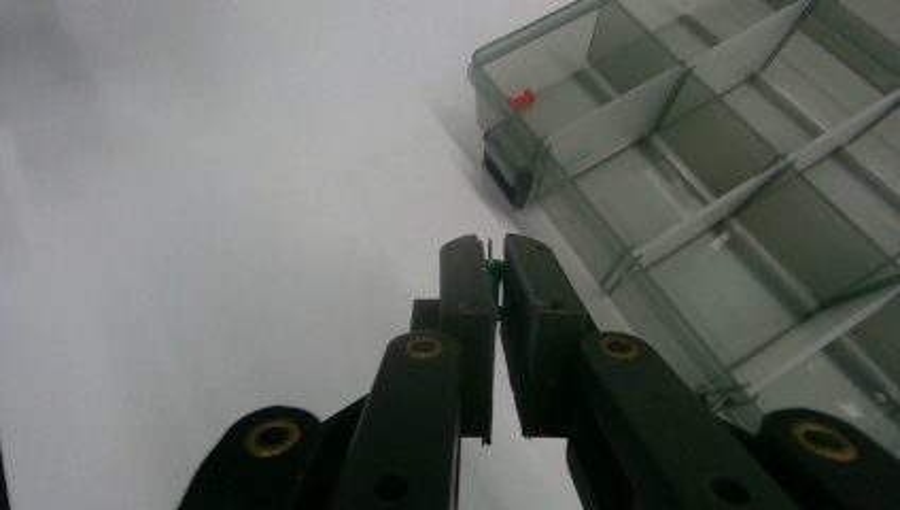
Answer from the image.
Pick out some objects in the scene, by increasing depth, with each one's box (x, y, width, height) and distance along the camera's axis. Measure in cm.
- clear plastic compartment box: [469, 0, 431, 455]; 17.7 cm
- red push pin: [509, 87, 26, 23]; 21.1 cm

